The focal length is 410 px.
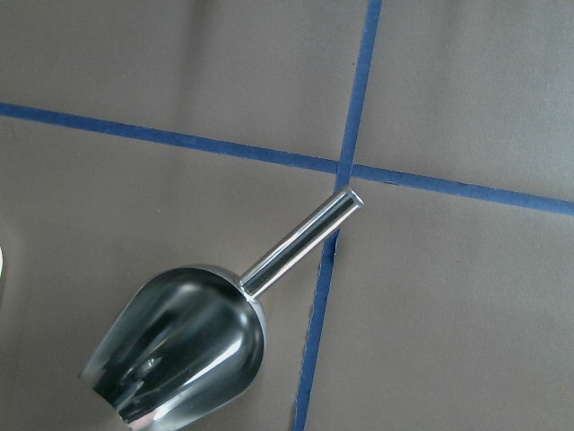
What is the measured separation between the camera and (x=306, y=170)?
31.6 cm

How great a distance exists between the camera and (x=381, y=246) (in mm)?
314

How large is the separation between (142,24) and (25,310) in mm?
240

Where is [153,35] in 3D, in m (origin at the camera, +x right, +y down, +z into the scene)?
(-0.104, -0.139, 0.321)

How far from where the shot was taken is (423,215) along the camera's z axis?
1.029 ft

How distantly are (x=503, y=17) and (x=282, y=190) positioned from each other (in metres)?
0.215

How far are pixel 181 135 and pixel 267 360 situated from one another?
185 mm

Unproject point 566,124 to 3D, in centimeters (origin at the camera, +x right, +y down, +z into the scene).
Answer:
(21.1, -6.8, 31.2)

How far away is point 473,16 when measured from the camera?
315mm

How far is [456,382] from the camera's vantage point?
31.1cm

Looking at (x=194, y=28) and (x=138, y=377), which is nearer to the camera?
(x=138, y=377)

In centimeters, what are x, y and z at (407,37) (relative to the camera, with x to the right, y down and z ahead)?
(9.2, -13.5, 31.6)

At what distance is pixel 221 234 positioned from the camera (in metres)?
0.318

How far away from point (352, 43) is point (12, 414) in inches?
15.32

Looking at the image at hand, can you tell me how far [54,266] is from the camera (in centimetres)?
32.0

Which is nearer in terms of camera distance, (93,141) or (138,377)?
(138,377)

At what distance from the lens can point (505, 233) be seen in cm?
31.2

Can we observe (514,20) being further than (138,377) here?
Yes

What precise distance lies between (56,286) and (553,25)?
0.431 meters

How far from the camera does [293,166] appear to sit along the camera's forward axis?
317 mm

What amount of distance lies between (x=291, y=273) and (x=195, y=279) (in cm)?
7.4
